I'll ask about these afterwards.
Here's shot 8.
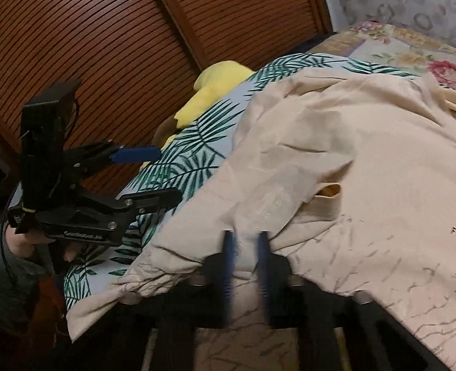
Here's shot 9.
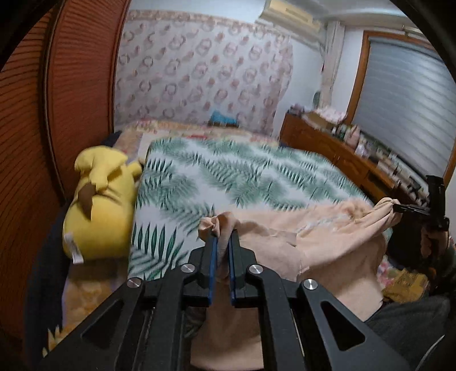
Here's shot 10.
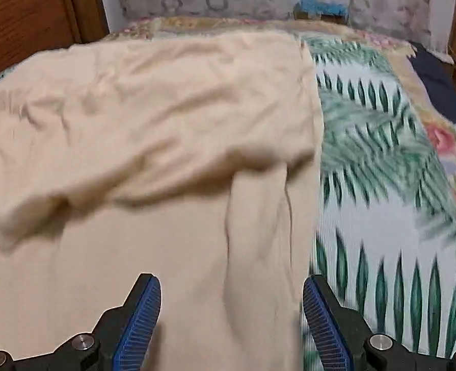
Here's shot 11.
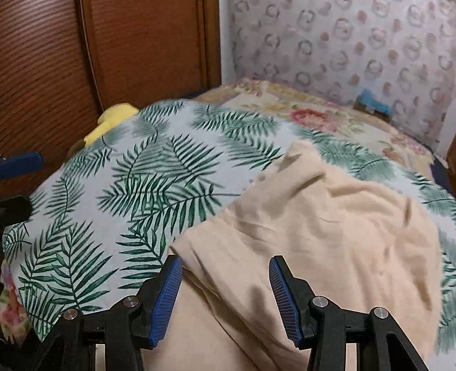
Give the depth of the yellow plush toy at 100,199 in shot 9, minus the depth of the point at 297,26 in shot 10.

-35.0 in

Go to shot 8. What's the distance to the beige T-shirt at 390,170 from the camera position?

5.1 in

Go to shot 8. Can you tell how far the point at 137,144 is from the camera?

29.1 in

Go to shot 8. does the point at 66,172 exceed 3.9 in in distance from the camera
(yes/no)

yes

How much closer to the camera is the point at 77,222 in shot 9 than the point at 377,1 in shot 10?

48.8 in

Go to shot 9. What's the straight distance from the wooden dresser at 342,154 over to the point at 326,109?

32.2 in

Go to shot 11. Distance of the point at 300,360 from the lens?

3.6 in

